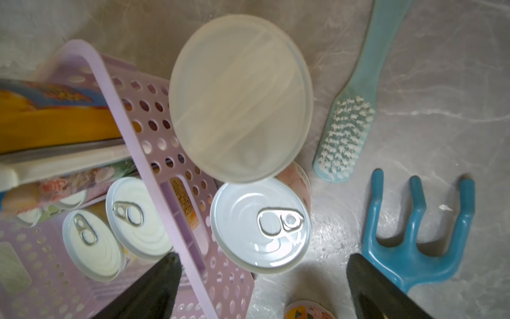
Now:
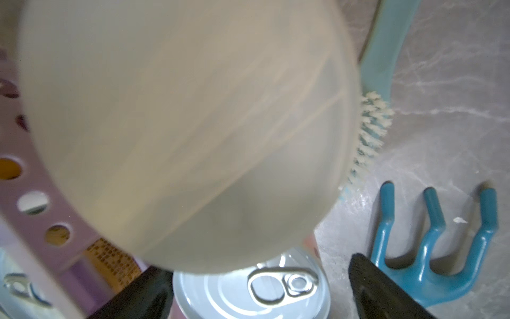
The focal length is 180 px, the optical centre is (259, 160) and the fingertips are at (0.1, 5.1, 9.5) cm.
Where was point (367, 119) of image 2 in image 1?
[354, 115]
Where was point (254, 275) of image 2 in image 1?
[262, 211]
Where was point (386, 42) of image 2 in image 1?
[371, 61]
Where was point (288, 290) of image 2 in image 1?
[283, 226]
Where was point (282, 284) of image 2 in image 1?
[280, 221]
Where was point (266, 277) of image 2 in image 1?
[269, 214]
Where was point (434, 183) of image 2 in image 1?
[418, 173]
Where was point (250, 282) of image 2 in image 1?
[259, 217]
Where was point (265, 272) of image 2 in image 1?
[269, 210]
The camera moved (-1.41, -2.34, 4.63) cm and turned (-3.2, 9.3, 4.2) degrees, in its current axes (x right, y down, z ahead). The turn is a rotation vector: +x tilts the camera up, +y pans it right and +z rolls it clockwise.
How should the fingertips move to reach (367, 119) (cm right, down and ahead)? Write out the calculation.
In image 1: (354, 115)
Lens distortion: small
Without the rotation = (354, 115) rotated by (3.2, -9.3, -4.2) degrees = (317, 102)
Shift in x = 317 − 367 = -50 px
Pixels from centre = 317 − 259 = 58 px
Depth = (focal length × move right − pixels from centre × move ahead) / shift = (180 × (-1.41) − 58 × 4.63) / (-50) = (-253.8 − 268.54) / (-50) = -522.34 / (-50) = 10.4 cm
Right of the camera ≈ 6.2 cm
Down from the camera ≈ -2.2 cm
From the fingertips = (right, down, depth) − fingertips = (6.2, -2.2, 10.4) − (0.1, 5.1, 9.5) = (6.1, -7.3, 0.9) cm
Would closing now pinch that exact spot? no
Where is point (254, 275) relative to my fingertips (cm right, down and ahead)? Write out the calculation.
In image 1: (262, 211)
Lens distortion: small
Without the rotation = (262, 211) rotated by (3.2, -9.3, -4.2) degrees = (236, 201)
Shift in y = 201 − 275 = -74 px
Pixels from centre = 201 − 160 = 41 px
Depth = (focal length × move down − pixels from centre × move ahead) / shift = (180 × (-2.34) − 41 × 4.63) / (-74) = (-421.2 − 189.83) / (-74) = -611.03 / (-74) = 8.3 cm
Right of the camera ≈ -0.2 cm
Down from the camera ≈ 4.9 cm
From the fingertips = (right, down, depth) − fingertips = (-0.2, 4.9, 8.3) − (0.1, 5.1, 9.5) = (-0.3, -0.2, -1.2) cm
Would closing now pinch that exact spot? yes
